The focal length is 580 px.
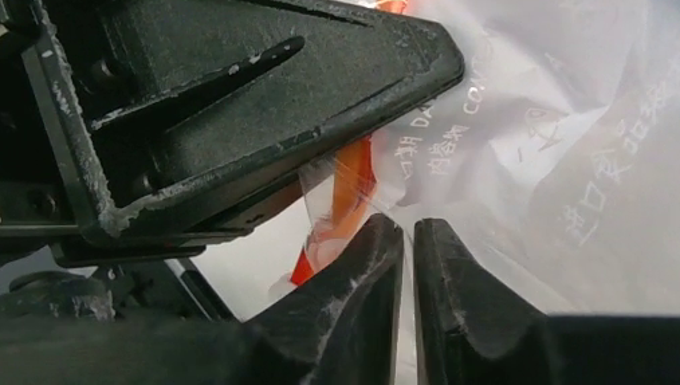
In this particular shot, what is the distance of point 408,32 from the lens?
4.81 inches

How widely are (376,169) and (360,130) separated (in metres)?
0.01

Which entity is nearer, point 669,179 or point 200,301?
point 669,179

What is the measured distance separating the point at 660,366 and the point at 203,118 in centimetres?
12.3

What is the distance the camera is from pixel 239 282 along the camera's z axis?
46.2 cm

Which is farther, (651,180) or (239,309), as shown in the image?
(239,309)

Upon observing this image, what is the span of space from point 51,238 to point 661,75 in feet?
1.06

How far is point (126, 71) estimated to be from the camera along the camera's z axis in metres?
0.14

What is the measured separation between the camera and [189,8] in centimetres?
14.2

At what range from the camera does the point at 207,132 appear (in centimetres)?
13.9

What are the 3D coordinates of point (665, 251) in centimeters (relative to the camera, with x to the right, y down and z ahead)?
(18.4, 3.4, 30.7)

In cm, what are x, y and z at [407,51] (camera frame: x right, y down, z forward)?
(1.5, -3.0, 12.2)

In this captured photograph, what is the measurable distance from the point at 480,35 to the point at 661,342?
0.10 meters

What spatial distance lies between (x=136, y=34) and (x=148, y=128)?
2.5cm

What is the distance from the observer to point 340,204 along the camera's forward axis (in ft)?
0.48

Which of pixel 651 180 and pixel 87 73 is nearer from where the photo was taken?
pixel 87 73

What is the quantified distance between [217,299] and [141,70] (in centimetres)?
35.4

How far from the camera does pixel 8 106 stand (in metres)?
0.14

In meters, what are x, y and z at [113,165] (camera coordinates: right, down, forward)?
(-0.049, -0.006, 0.133)

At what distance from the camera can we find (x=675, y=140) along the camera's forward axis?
1.023 ft

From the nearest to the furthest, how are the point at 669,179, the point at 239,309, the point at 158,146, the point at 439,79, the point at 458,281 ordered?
the point at 458,281, the point at 439,79, the point at 158,146, the point at 669,179, the point at 239,309

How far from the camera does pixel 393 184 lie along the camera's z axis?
0.459 feet

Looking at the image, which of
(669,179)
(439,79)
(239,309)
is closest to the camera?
(439,79)
